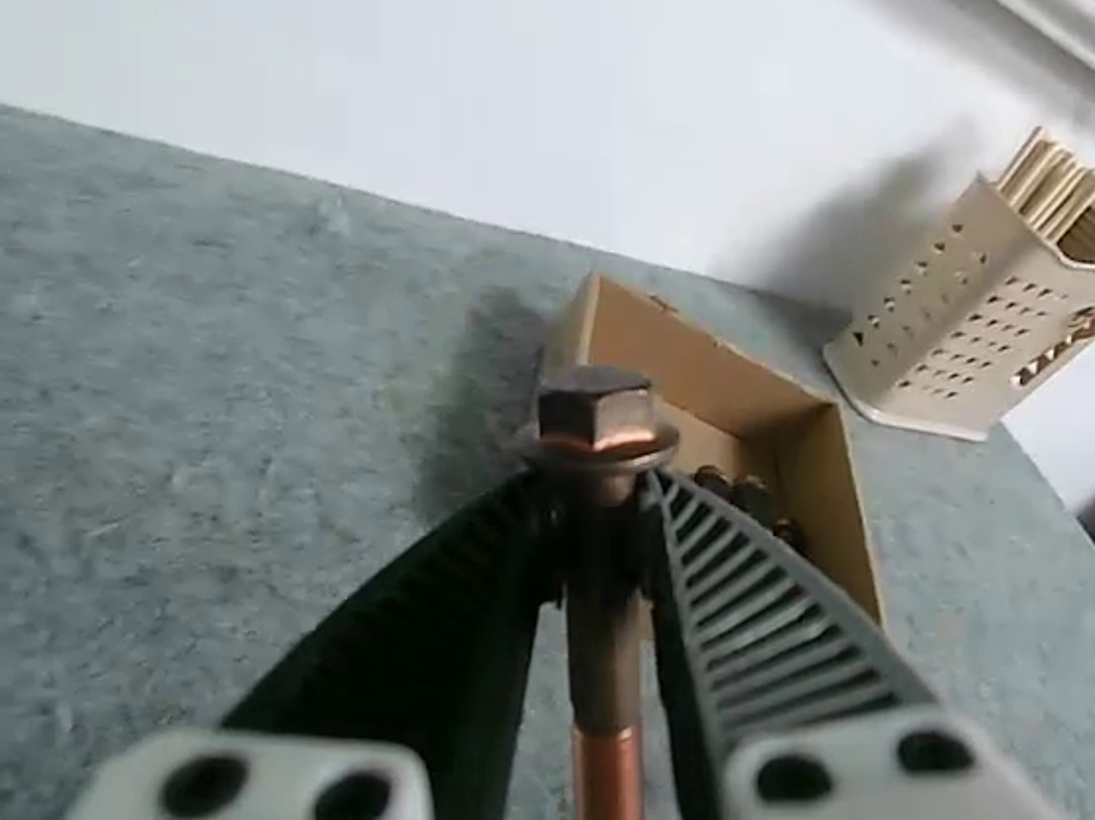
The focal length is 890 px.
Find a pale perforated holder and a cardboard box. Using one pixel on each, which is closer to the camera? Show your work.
Pale perforated holder: pixel (989, 308), depth ~ 53.1 cm
Cardboard box: pixel (746, 420), depth ~ 47.6 cm
Compare the depths: 47.6 < 53.1
Closer to the camera: cardboard box
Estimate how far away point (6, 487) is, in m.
0.261
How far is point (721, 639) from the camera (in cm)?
9.2
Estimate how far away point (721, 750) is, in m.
0.077
